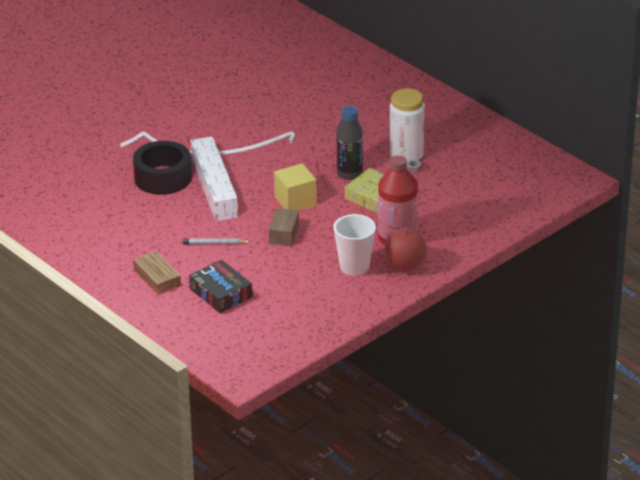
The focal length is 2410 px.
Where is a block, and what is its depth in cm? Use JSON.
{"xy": [295, 187], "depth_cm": 427.8}
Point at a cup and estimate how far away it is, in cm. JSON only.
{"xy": [354, 243], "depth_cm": 410.3}
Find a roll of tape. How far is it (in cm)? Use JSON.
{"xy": [164, 176], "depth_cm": 433.0}
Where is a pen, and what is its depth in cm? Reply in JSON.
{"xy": [212, 241], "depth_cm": 422.6}
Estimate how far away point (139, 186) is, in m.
4.37
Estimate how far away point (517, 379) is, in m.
4.87
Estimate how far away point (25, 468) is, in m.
4.29
